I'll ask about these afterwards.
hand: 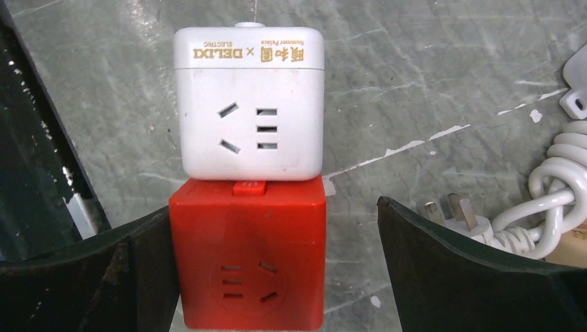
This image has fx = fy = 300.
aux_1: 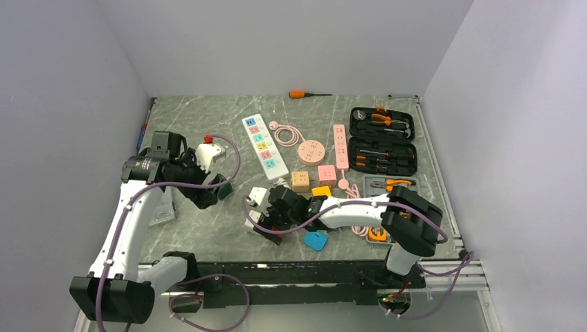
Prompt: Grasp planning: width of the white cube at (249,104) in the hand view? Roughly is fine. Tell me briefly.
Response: The white cube at (249,104) in the hand view: about 54 millimeters.

